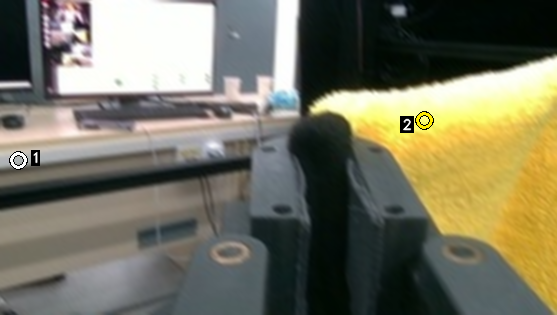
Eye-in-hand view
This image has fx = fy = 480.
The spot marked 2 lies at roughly 0.157 metres from the camera.
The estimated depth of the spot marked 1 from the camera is 1.215 metres.
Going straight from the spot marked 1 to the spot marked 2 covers 1.276 metres.
